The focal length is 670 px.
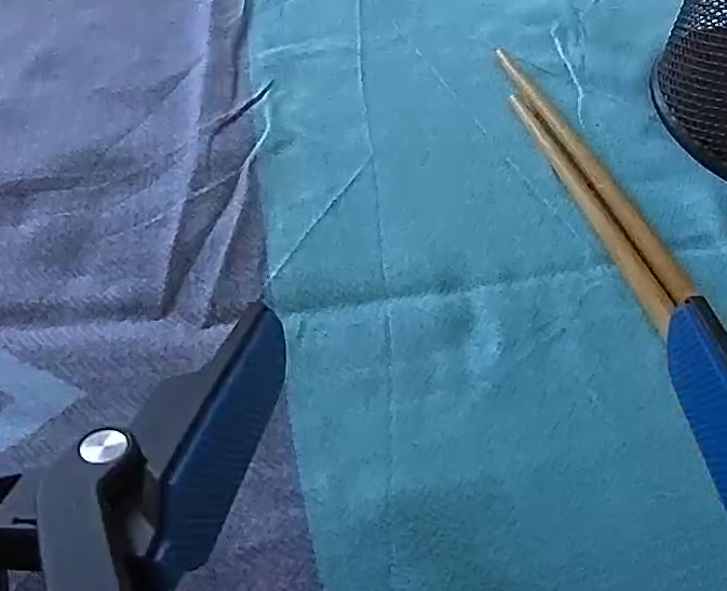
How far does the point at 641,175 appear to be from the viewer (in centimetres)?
17.4

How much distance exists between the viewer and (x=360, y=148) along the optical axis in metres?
0.18

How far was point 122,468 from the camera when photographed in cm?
7.6

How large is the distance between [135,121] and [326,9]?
0.248 feet

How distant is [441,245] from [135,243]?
76mm

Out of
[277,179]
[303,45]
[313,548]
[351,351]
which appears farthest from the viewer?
[303,45]

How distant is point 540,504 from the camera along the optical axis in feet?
0.42

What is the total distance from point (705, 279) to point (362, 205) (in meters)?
0.09

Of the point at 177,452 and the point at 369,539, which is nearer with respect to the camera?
the point at 177,452

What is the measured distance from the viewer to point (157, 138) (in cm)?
17.6

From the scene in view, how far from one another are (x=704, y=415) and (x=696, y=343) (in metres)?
0.01

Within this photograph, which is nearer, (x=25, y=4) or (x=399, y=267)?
(x=399, y=267)

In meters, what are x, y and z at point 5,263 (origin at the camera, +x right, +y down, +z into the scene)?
(-0.092, -0.003, 0.154)

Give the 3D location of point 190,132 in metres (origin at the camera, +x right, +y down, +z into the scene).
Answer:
(-0.049, -0.043, 0.177)

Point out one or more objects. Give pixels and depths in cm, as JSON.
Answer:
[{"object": "chopsticks", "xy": [589, 187], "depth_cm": 17.1}]

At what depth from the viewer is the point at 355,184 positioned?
0.559 ft

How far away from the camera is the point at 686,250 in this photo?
16.1 centimetres

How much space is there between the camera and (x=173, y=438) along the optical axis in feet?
0.27
